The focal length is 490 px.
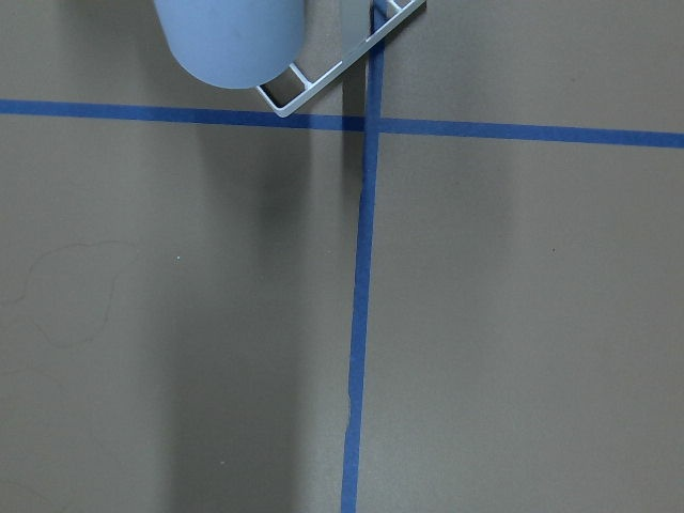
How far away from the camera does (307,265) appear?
0.334 metres

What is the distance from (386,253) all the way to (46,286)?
234 millimetres

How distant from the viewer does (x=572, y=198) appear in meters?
0.332

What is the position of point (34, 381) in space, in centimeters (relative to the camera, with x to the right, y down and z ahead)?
(-21.0, 8.6, 33.6)

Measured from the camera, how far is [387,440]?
330 millimetres

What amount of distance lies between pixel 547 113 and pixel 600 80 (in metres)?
0.042

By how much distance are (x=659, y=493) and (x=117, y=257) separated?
0.397 m

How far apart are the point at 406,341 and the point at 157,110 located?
0.232 m

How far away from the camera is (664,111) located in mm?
332

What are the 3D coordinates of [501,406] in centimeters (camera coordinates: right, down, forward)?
(10.6, 10.1, 32.9)

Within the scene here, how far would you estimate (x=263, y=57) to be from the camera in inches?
9.98

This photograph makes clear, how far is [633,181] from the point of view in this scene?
0.331 m

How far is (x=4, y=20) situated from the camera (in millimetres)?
345

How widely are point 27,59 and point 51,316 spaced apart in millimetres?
181

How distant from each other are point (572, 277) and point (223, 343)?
0.239 m

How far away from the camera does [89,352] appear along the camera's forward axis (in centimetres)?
33.6

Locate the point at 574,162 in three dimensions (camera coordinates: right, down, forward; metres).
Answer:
(0.157, -0.062, 0.332)

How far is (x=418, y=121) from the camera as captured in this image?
33.5 centimetres
